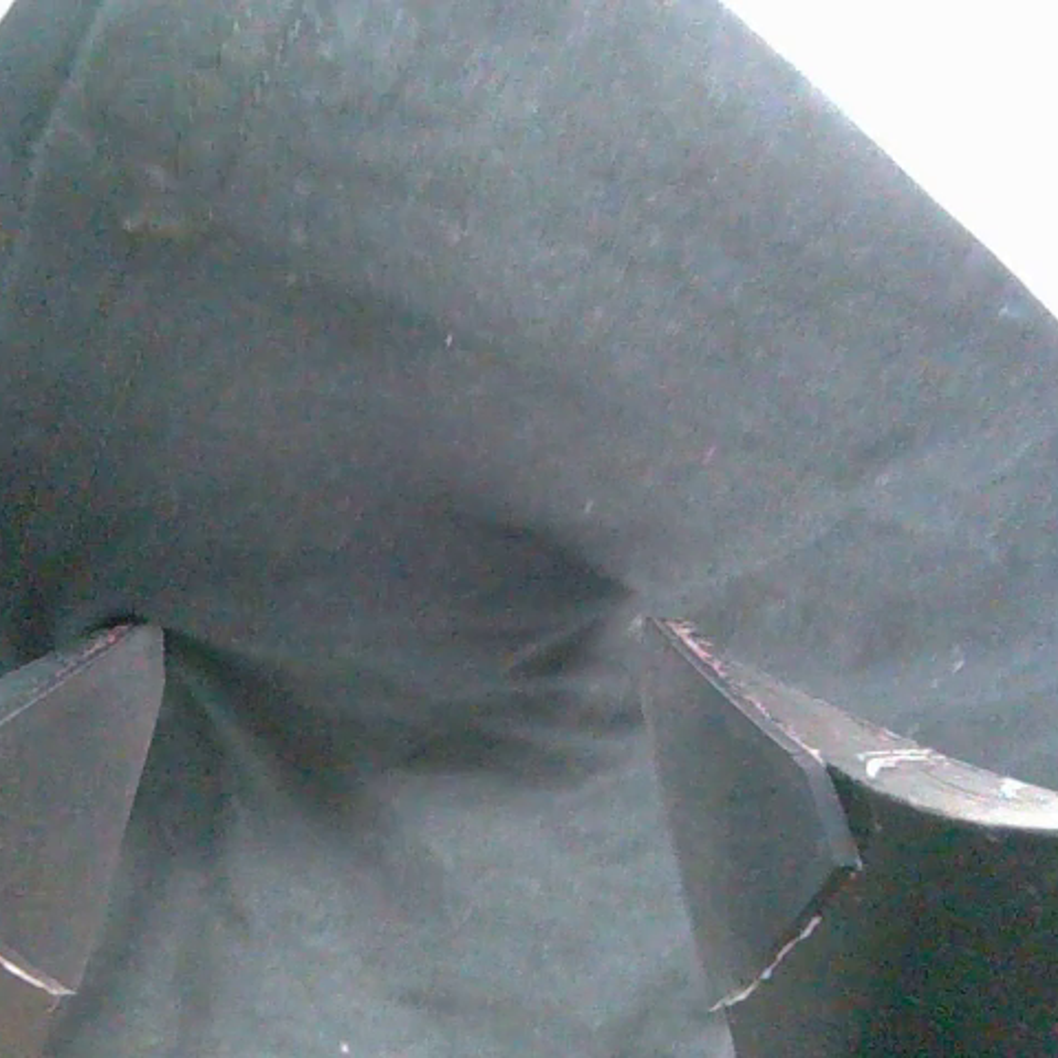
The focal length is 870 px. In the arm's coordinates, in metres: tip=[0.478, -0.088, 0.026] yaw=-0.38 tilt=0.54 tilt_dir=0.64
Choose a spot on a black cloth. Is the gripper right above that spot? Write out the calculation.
Black cloth: pixel (378, 347)
Where the gripper would land: (388, 621)
Offset right in the picture ≈ 0.000 m
Offset up in the picture ≈ 0.048 m
Picture right, in the arm's axes = (cos(yaw), sin(yaw)) = (cos(-0.38), sin(-0.38)) = (0.929, -0.371)
Picture up, in the arm's axes = (-sin(yaw), cos(yaw)) = (0.371, 0.929)
Move = offset right × picture right + offset up × picture up = 0.000 × (0.929, -0.371) + 0.048 × (0.371, 0.929) = (0.018, 0.045) m
New position = tip + move = (0.478, -0.088) + (0.018, 0.045) = (0.496, -0.043) m
Length of the move = √(0.018² + 0.045²) = 0.048 m
Lined up (within 0.02 m)? 0.048 ≥ 0.02, so no
